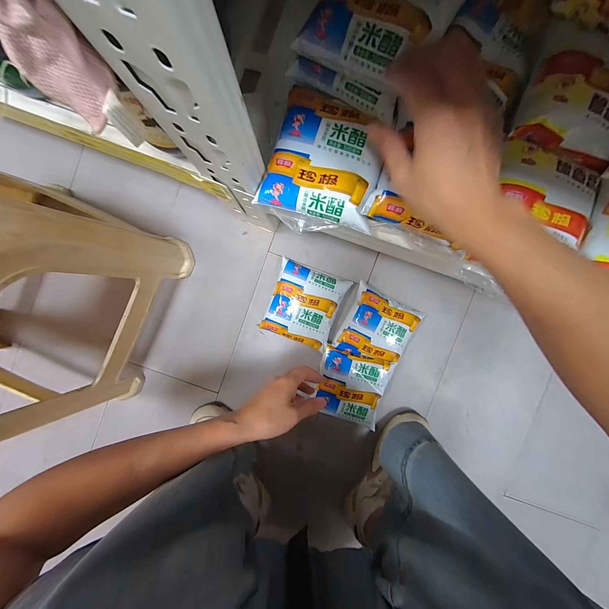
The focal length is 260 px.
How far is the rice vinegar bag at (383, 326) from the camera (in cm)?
49.0
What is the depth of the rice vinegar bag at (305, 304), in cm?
49.2
